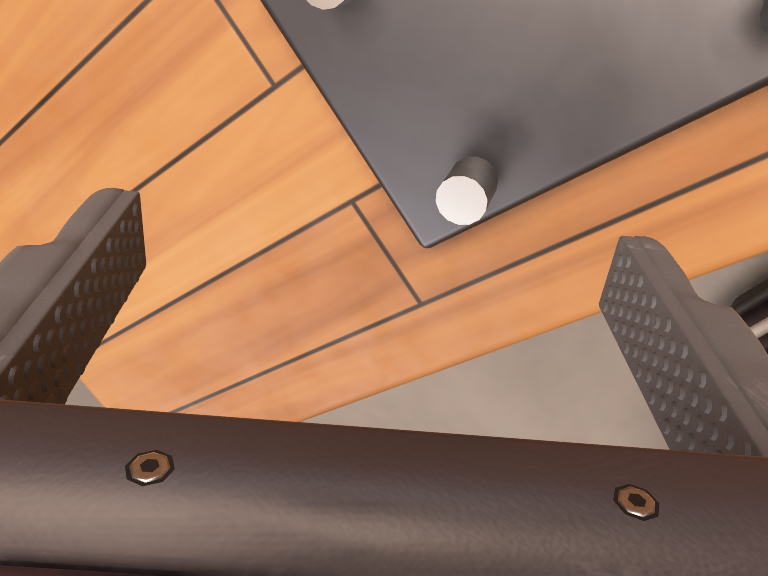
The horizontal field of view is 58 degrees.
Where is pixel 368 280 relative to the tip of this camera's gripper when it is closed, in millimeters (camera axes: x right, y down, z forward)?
(-7, 5, 170)

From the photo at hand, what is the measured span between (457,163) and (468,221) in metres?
0.026

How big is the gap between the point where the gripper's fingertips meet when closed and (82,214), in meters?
0.065

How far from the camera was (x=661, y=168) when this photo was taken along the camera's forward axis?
26.4 centimetres

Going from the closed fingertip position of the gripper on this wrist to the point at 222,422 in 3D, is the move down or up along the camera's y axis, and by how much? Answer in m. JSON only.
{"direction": "down", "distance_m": 0.024}

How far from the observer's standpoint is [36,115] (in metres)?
0.350

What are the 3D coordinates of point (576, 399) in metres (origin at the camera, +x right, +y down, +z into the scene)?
(0.357, 0.207, 1.275)

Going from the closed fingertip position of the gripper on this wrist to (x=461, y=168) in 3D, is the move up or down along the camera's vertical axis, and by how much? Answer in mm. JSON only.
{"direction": "up", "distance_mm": 37}

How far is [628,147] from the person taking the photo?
0.256 m

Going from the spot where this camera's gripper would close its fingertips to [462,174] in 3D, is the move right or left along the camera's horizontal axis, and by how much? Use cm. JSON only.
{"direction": "right", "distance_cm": 3.0}

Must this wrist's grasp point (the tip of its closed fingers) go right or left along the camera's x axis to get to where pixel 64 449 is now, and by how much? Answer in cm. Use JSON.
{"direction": "left", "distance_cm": 3.2}

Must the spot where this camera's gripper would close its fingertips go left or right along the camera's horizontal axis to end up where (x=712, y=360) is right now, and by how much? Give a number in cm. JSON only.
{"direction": "right", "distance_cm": 5.8}

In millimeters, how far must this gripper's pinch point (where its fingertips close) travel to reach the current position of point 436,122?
127

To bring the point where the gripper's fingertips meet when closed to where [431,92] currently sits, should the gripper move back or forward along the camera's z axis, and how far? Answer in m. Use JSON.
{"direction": "forward", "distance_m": 0.105}

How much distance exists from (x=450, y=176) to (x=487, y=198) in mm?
16

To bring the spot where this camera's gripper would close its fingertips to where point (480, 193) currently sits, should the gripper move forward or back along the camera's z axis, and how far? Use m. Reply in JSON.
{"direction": "forward", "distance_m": 0.093}

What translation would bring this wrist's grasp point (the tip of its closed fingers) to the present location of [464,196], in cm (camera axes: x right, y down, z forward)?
(3.1, -2.5, 9.5)

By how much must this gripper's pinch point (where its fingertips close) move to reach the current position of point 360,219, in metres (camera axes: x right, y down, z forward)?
(-0.010, -0.023, 0.155)

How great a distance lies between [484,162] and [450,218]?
0.088ft

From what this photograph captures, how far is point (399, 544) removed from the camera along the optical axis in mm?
65
